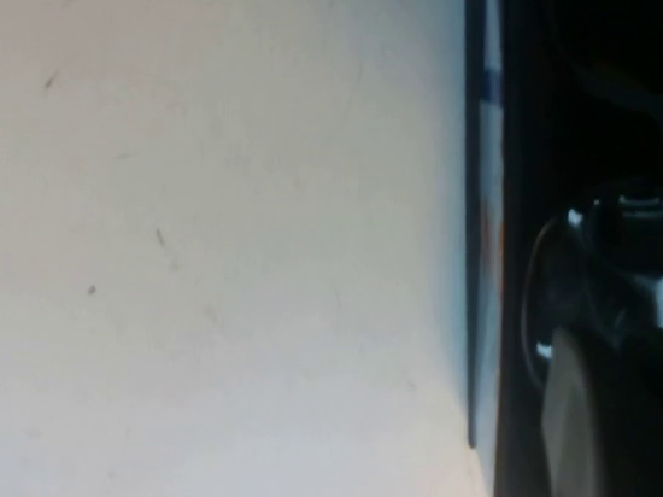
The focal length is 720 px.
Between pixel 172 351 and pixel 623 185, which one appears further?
pixel 172 351

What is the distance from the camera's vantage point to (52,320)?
0.668 ft

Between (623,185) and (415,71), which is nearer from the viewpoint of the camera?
(623,185)

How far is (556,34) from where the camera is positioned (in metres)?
0.149

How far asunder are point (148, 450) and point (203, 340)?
0.126ft

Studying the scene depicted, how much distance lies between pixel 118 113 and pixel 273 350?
7.6 cm

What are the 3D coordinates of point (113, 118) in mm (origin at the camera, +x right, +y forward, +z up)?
(-56, 188, 34)

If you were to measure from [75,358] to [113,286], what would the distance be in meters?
0.025

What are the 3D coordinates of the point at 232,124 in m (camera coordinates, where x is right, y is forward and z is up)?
(-0.026, 0.187, 0.032)

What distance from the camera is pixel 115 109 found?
0.615 ft

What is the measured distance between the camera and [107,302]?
20.1 centimetres

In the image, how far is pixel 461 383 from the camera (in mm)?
202

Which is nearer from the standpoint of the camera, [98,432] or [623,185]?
[623,185]

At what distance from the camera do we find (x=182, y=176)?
191mm

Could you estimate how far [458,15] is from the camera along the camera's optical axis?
17.7 cm

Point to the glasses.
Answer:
[628,240]

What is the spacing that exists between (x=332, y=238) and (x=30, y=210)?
8.1 centimetres

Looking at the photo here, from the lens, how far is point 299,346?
202mm
